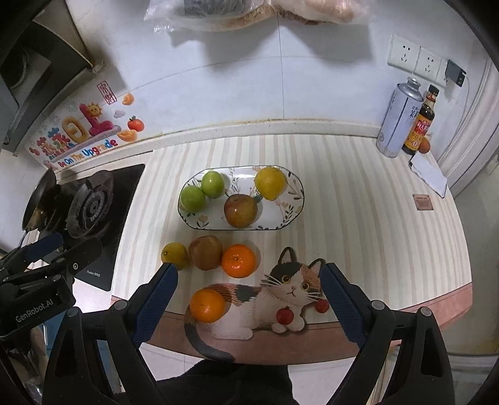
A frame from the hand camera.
- Is the yellow fruit at pixel [271, 183] small enough across to fit a 40 millimetres opening?
- No
